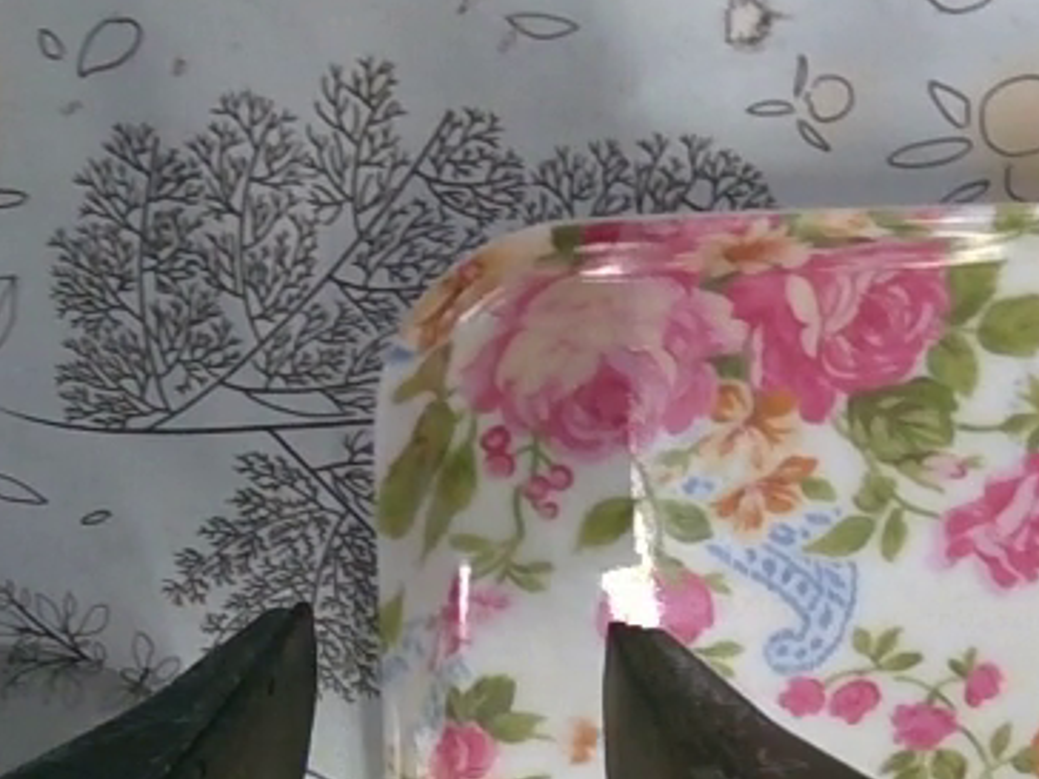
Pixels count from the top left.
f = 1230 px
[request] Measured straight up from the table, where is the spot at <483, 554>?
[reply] 0.000 meters
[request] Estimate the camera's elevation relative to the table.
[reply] 0.150 meters
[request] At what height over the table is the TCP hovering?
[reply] 0.021 meters
